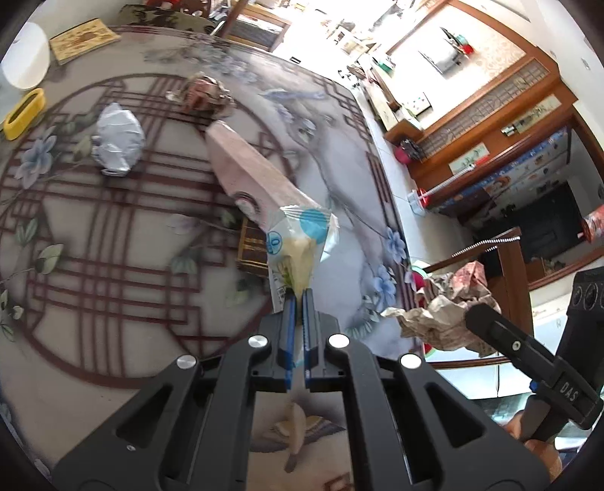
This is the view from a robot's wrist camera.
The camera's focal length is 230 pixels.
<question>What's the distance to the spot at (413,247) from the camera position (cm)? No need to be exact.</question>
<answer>roughly 184cm</answer>
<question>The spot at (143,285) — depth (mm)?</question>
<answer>roughly 173mm</answer>
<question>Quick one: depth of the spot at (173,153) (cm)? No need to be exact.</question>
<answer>roughly 23cm</answer>
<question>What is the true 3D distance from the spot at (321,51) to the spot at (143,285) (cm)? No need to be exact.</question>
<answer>roughly 387cm</answer>
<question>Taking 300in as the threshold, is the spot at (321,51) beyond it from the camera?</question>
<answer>no</answer>
